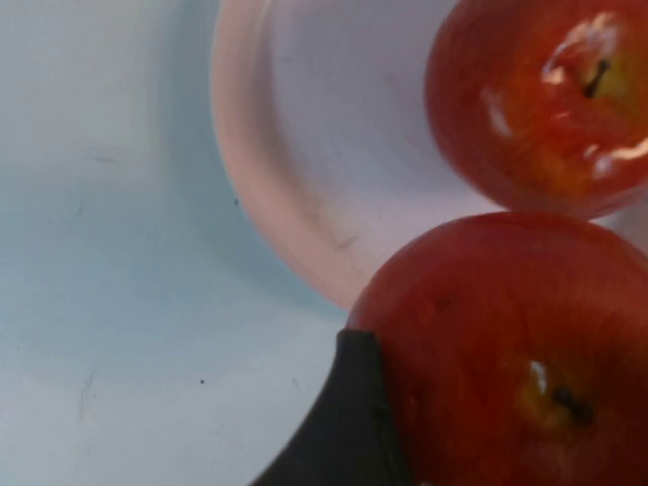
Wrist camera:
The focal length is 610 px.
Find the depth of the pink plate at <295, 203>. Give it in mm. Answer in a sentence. From the viewpoint of this photo, the pink plate at <295, 203> is 246 mm away.
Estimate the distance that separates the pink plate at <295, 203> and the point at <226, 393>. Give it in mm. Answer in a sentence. The vector from the pink plate at <295, 203> to the point at <226, 393> has a length of 89 mm.
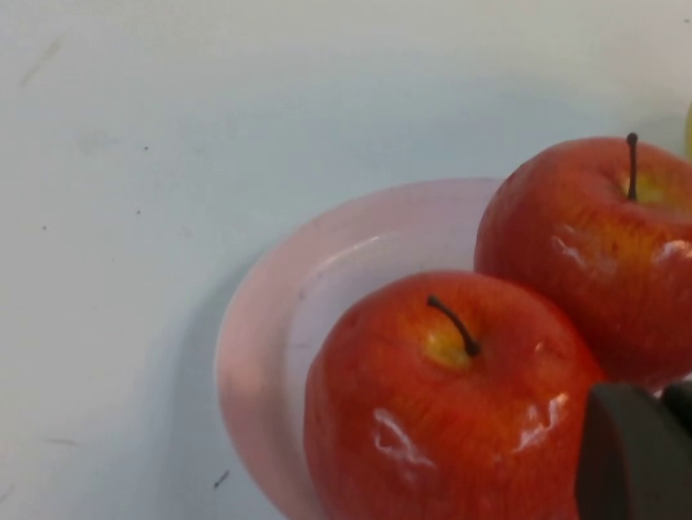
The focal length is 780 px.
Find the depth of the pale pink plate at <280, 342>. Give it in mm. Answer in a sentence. From the viewpoint of this photo, the pale pink plate at <280, 342> is 280 mm away.
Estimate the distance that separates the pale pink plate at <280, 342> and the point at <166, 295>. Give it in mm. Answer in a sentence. The vector from the pale pink plate at <280, 342> to the point at <166, 295> has a length of 59 mm.
